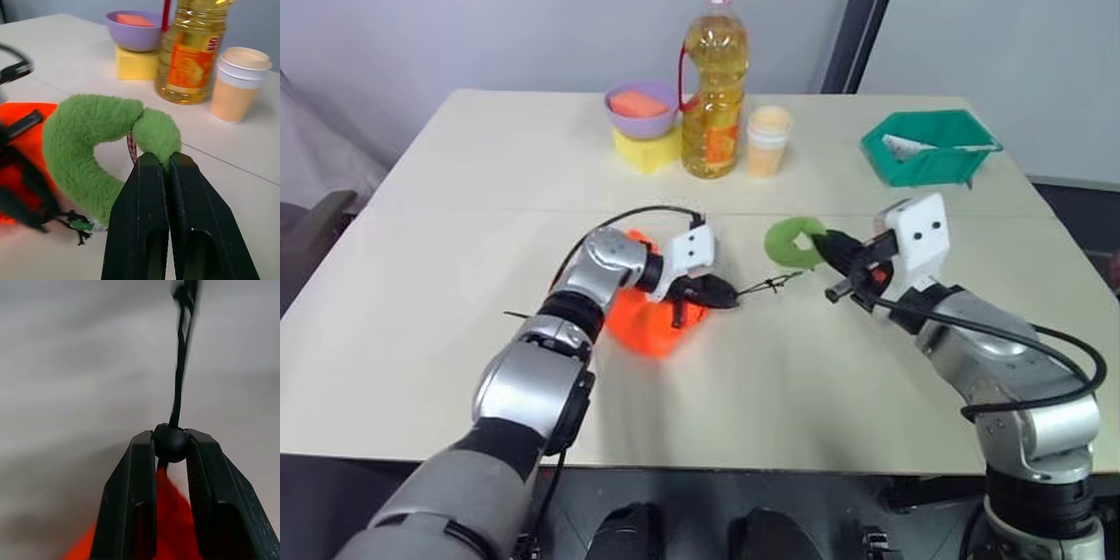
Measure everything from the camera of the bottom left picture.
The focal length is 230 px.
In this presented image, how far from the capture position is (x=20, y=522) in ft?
0.369

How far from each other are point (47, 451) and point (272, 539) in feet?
0.374

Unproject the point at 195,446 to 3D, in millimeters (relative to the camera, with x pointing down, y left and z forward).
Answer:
(9, -20, 80)

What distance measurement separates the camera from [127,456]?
77 millimetres

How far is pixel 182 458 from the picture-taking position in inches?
3.57

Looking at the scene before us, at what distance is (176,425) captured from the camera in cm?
10.6

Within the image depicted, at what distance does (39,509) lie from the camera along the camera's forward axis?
0.375 ft

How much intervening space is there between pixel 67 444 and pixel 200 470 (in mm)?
84

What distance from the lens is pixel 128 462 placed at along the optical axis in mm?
73

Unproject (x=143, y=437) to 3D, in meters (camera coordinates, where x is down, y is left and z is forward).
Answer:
(0.007, -0.002, 0.090)

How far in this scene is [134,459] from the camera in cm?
7.4

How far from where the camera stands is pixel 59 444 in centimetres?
13.1

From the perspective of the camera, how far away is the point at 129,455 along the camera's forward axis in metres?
0.076

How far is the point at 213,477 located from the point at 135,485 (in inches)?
0.88

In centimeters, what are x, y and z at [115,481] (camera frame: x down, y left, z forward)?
(1.8, 0.7, 6.7)

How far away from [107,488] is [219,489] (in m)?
0.031
